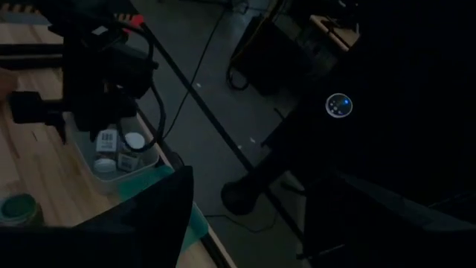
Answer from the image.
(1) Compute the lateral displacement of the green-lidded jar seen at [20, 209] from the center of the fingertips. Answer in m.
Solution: Left 0.348m.
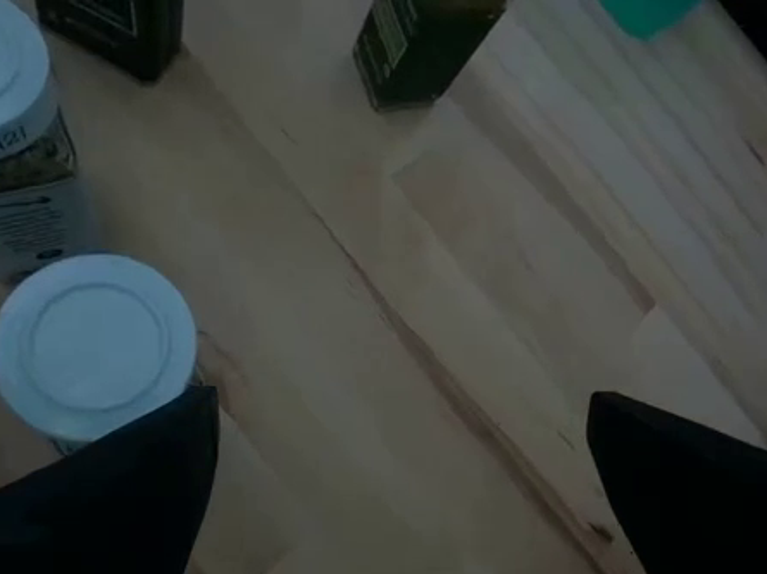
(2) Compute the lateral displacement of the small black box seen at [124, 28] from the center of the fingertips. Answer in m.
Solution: Left 0.111m.
